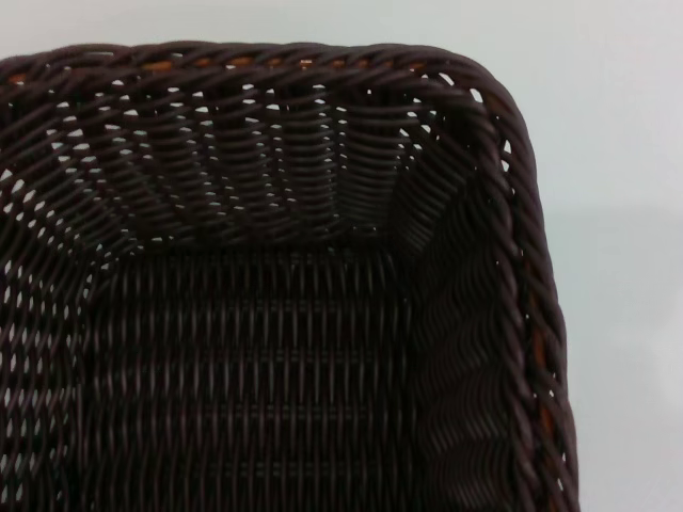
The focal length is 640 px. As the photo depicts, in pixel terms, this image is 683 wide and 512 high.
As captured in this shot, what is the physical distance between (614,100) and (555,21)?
56 mm

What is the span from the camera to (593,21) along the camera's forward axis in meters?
0.366

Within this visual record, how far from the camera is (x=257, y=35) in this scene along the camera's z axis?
1.163 ft

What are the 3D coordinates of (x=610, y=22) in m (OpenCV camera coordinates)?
(0.147, -0.132, 0.366)

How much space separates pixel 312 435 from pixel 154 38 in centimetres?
22.5

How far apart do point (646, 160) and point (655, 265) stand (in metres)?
0.058

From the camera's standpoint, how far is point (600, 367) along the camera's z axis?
0.313 metres

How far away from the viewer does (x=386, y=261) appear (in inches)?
12.13

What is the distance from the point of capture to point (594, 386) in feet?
1.020

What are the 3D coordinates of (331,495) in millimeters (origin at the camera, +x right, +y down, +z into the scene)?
(-8, 104, 284)

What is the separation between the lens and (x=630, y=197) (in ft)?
1.107

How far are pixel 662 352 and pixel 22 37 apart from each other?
365 mm

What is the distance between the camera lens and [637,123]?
351 millimetres

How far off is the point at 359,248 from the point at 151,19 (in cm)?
17.2

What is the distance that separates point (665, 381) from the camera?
311 mm

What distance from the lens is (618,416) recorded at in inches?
12.08

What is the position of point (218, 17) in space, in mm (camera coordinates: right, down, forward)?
(-71, -131, 356)

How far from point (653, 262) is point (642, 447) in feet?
0.297
